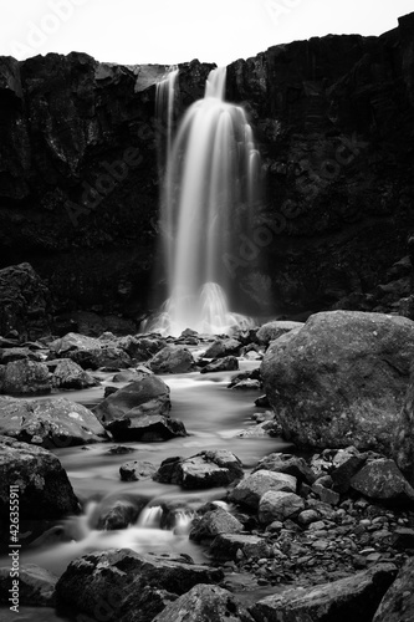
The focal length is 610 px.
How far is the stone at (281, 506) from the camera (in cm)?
516.8
